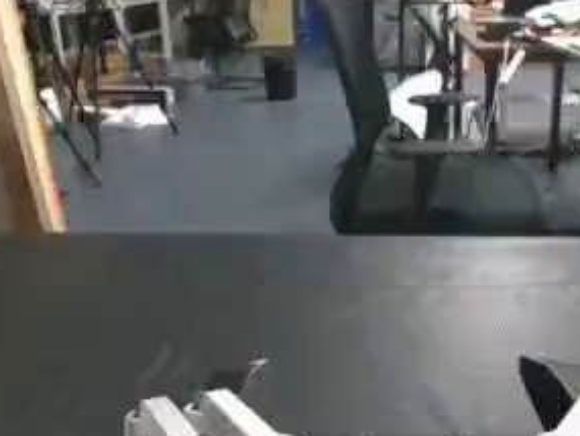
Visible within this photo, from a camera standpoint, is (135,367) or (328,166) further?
(328,166)

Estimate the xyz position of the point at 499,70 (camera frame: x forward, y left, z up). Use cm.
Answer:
(223.6, -73.0, 51.2)

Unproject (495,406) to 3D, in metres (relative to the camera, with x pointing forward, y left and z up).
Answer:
(0.369, -0.118, -0.108)

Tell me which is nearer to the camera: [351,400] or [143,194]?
[351,400]

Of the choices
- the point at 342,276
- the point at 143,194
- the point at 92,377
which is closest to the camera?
the point at 92,377

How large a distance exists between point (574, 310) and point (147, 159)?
3810 millimetres

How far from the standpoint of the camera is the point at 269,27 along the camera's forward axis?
7.25 metres

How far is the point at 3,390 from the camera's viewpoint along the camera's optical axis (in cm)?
43.2

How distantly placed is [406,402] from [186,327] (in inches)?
6.96

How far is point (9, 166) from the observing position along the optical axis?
1.36 metres

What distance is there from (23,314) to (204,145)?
387.0 centimetres

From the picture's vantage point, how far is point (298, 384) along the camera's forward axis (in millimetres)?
407

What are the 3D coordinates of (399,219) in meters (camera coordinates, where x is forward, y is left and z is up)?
(1.607, -0.272, -0.003)

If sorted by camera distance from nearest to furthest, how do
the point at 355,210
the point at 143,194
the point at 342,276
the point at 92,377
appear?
the point at 92,377, the point at 342,276, the point at 355,210, the point at 143,194

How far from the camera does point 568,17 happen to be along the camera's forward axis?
2158mm

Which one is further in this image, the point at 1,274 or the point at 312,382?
the point at 1,274

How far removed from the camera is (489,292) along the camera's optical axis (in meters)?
0.49

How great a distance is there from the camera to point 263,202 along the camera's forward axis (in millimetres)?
3257

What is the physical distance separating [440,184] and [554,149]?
2.00 metres

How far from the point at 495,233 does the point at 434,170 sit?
0.824 feet

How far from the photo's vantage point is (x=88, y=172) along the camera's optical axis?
379.6 cm

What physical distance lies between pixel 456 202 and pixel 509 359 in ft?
4.09

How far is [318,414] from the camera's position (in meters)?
0.38
